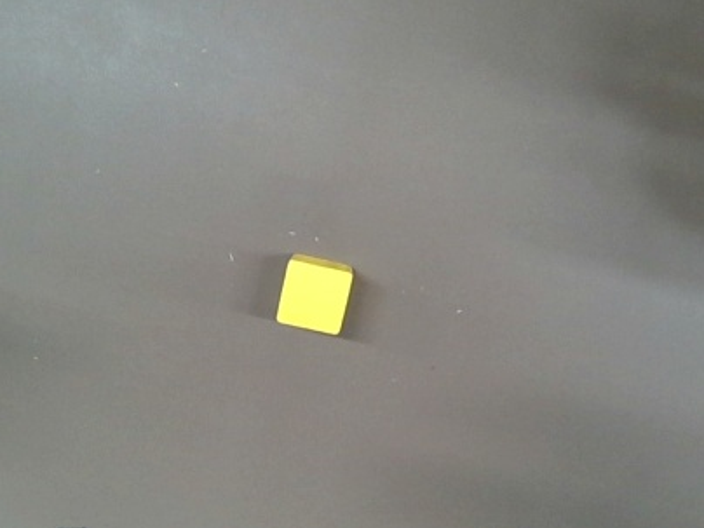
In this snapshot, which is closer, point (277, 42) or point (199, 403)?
point (277, 42)

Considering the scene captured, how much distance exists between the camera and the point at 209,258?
0.56 m

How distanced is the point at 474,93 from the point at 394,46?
7.3 centimetres

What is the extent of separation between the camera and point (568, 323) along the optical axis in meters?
0.56

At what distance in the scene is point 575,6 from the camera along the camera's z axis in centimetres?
53.3

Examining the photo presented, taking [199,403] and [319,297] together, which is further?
[199,403]

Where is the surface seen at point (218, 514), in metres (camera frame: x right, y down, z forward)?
(-0.119, 0.224, 0.586)

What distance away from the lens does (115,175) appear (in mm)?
553

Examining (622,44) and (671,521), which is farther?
(671,521)

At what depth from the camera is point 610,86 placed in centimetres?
53.9

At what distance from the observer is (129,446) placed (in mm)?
580

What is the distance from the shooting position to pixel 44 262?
56.2 cm

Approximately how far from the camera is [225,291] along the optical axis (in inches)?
22.16

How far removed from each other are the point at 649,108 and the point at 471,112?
0.457ft

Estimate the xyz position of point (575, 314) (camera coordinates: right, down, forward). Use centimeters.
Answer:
(18.5, 4.3, 56.0)

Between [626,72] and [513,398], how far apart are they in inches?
10.87

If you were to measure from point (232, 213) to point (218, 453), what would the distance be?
8.26 inches

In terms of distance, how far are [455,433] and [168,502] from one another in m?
0.26

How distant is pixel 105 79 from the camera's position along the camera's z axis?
0.54 m

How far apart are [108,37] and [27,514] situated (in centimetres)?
42.2

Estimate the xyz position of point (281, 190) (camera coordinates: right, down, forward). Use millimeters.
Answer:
(-58, -59, 552)
